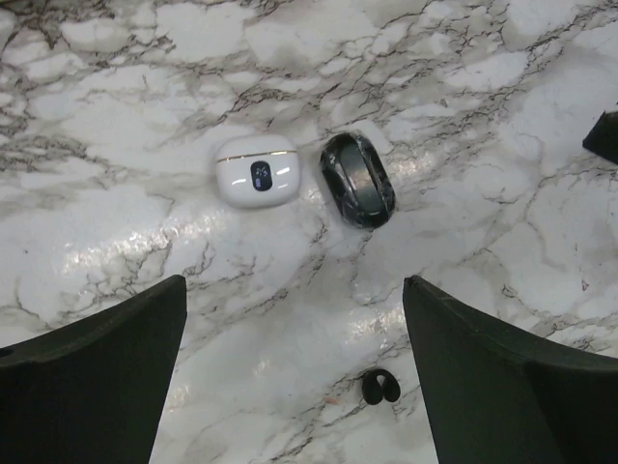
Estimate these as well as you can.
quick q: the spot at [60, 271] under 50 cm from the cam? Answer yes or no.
yes
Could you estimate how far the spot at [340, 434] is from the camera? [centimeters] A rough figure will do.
26 cm
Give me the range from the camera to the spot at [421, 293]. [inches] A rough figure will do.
5 in
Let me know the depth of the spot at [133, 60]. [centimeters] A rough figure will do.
25 cm
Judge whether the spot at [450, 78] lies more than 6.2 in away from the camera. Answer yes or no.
yes
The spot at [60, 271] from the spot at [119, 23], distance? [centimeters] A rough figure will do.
16 cm
